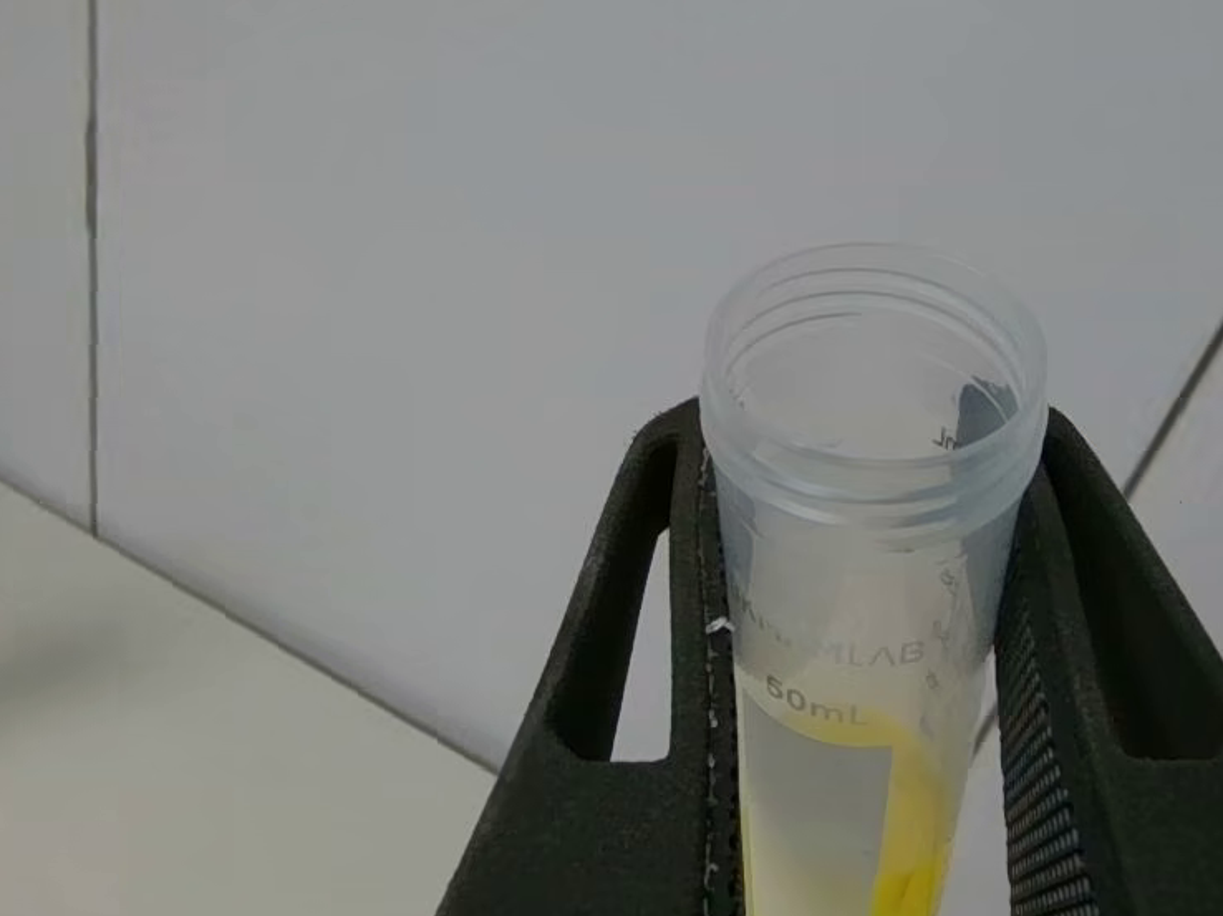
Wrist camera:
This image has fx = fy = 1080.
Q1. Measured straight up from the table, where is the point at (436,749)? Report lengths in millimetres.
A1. 0 millimetres

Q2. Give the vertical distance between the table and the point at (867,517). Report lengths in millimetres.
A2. 321 millimetres

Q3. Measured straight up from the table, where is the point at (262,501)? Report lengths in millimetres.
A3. 66 millimetres

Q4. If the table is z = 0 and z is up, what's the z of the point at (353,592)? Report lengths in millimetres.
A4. 44 millimetres

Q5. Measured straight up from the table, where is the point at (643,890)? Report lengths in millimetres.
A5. 309 millimetres

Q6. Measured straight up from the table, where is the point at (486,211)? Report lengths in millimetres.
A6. 232 millimetres

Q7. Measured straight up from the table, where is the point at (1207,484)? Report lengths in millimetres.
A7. 251 millimetres

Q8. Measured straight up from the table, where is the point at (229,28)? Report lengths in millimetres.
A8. 253 millimetres

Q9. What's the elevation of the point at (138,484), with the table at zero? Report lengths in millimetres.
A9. 39 millimetres

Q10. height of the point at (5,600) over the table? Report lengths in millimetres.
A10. 0 millimetres

